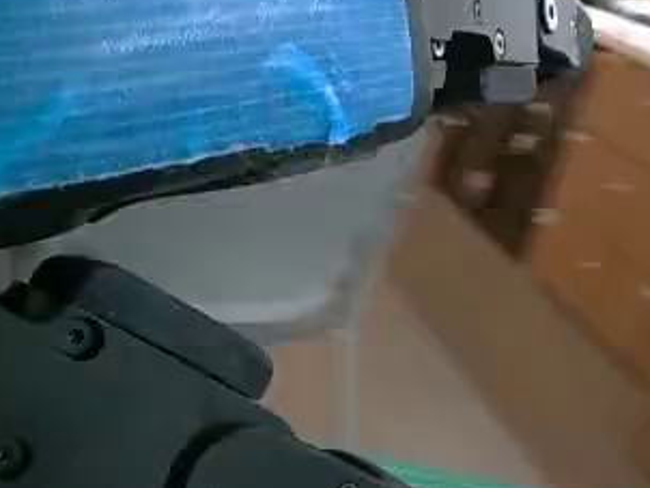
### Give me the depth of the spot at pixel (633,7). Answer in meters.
About 2.7 m.

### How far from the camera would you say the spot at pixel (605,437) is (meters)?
About 1.9 m.

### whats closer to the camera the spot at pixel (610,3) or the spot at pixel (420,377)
The spot at pixel (420,377).

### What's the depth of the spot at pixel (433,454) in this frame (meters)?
About 1.7 m.

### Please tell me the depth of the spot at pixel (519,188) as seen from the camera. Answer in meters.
About 2.8 m.

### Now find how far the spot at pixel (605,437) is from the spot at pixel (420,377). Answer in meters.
About 0.5 m.

